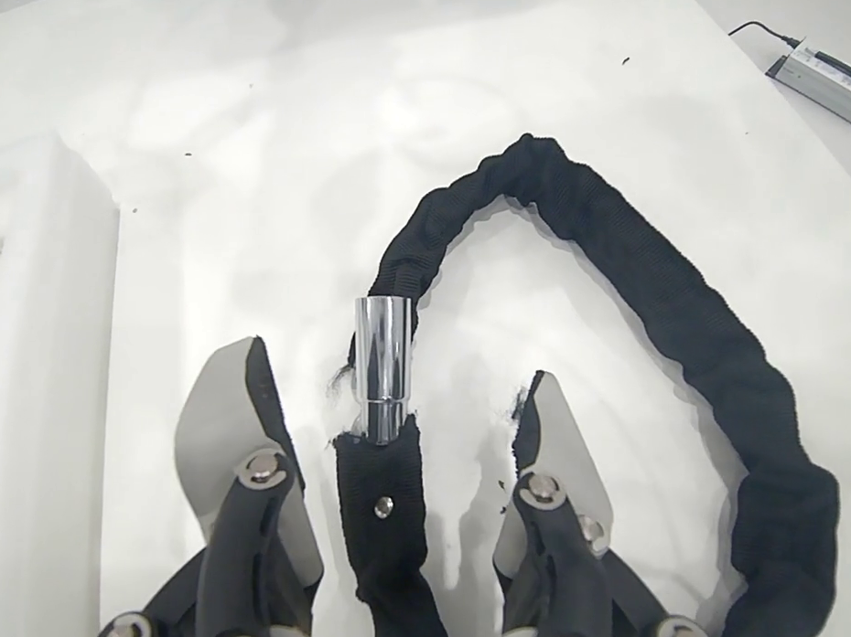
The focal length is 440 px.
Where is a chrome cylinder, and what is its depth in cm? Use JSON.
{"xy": [382, 318], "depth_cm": 14.6}
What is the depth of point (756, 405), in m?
0.147
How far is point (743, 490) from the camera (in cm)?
15.0
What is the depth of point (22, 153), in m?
0.181
